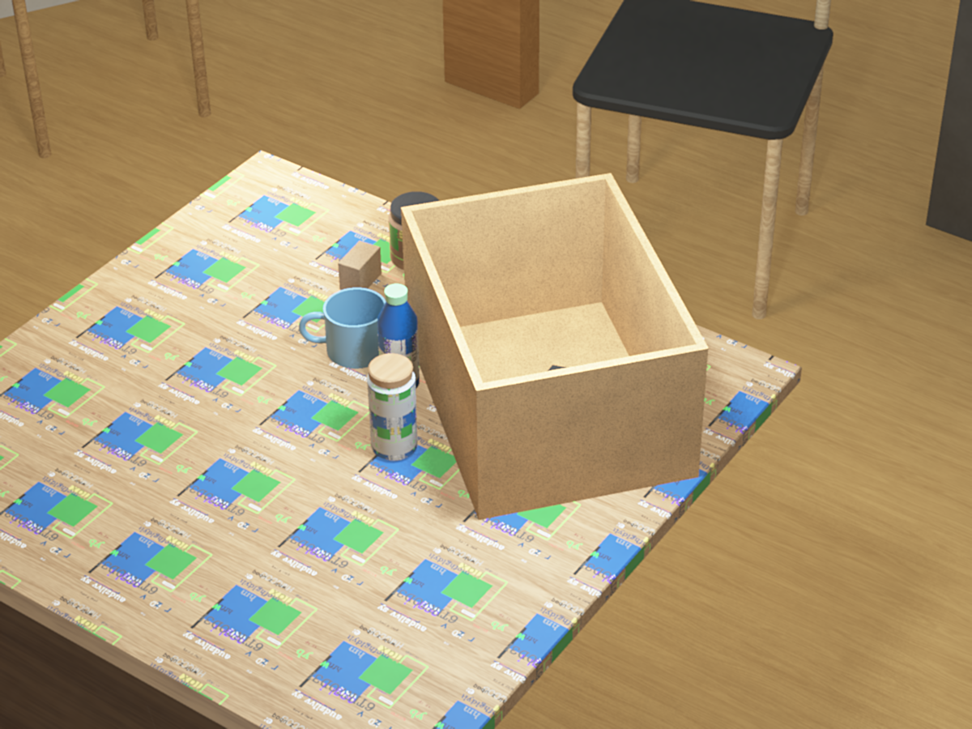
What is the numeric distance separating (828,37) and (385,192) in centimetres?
102.9

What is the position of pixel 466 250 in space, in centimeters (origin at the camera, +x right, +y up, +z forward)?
(-2.7, 15.9, 291.3)

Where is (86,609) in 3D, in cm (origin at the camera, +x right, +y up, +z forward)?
(-49.4, -30.3, 257.9)

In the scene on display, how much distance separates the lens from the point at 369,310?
9.740 ft

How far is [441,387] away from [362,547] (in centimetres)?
25.9

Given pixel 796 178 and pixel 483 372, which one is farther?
pixel 796 178

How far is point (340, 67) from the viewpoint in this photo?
4.98 m

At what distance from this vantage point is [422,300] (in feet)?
9.24

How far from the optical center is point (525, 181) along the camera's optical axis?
4.61m

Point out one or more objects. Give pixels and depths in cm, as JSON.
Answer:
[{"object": "jar", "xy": [392, 407], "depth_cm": 271.5}, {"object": "box", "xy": [360, 266], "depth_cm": 303.1}]

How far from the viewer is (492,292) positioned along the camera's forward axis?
9.752 ft

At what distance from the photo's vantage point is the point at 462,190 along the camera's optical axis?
458.3 centimetres

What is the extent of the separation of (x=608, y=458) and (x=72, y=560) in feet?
2.28

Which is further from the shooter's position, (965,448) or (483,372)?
(965,448)

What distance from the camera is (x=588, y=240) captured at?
2959 mm

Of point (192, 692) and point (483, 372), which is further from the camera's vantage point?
point (483, 372)

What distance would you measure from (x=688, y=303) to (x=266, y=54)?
136.3 centimetres

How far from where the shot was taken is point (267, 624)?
8.387ft
